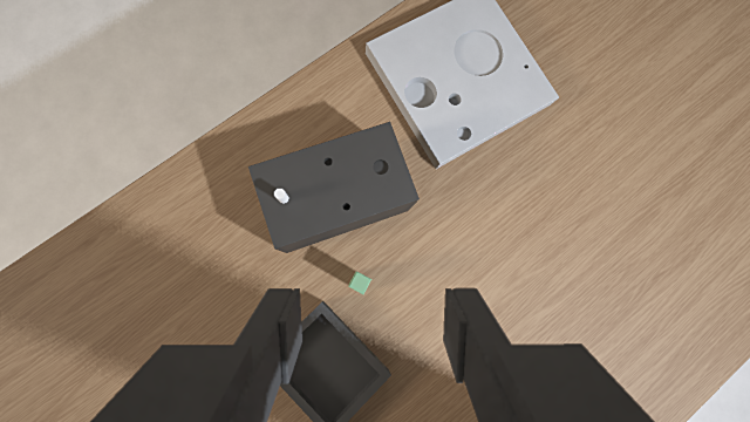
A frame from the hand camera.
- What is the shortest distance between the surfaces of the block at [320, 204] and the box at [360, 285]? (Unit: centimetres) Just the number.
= 4
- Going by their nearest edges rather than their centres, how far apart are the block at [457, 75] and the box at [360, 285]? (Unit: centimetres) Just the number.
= 14
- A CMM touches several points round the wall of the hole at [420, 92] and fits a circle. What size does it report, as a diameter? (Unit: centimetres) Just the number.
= 3
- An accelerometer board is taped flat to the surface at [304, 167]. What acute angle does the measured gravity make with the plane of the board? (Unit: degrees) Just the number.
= 90
